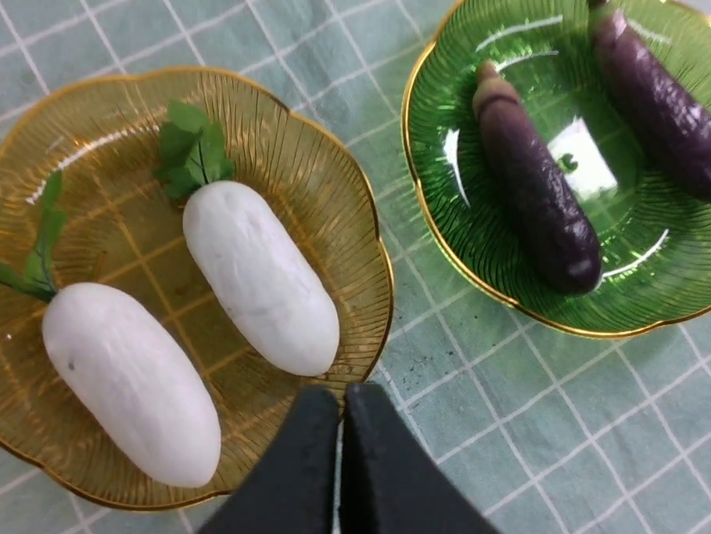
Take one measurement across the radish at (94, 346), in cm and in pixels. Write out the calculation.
Actual span ~ 15.2 cm
Edges: (31, 253), (190, 487)
Span in pixels = sqrt((190 - 31)**2 + (487 - 253)**2) = 283 px
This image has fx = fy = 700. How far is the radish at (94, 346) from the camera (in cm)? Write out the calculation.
Depth = focal length * actual span / span in pixels = 700 * 15.2 / 283 = 37.6 cm
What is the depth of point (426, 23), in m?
0.489
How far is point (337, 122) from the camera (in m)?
0.463
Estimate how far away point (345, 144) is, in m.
0.457
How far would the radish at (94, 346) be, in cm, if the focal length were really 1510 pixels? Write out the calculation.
Depth = focal length * actual span / span in pixels = 1510 * 15.2 / 283 = 81.1 cm
